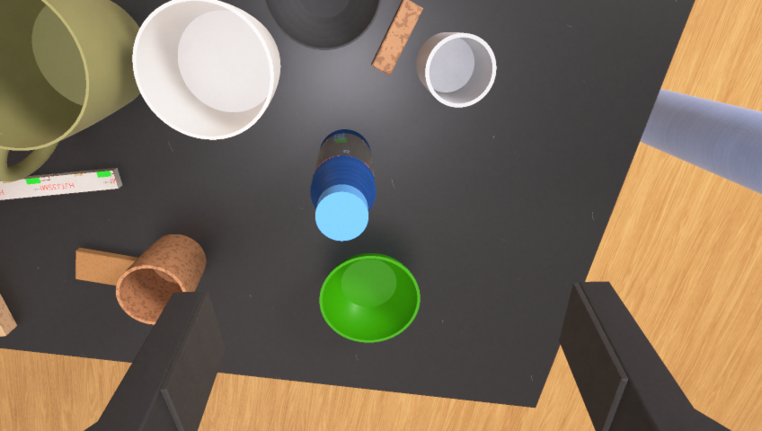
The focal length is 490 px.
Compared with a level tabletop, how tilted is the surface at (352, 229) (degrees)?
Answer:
0°
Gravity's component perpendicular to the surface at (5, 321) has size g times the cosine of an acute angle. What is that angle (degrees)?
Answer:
90°
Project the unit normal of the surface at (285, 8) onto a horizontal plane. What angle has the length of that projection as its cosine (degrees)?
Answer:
46°
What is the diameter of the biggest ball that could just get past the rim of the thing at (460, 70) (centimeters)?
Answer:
4 cm
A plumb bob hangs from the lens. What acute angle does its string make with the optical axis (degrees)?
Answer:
22°
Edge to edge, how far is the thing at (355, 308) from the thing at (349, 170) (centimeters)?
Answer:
6 cm
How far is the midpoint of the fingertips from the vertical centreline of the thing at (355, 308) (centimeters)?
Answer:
14 cm
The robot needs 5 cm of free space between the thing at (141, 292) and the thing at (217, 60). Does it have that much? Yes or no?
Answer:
yes
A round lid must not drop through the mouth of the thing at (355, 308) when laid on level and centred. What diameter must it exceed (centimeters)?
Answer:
8 cm
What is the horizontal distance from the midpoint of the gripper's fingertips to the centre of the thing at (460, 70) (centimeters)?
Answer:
8 cm
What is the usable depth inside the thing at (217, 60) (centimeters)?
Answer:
6 cm
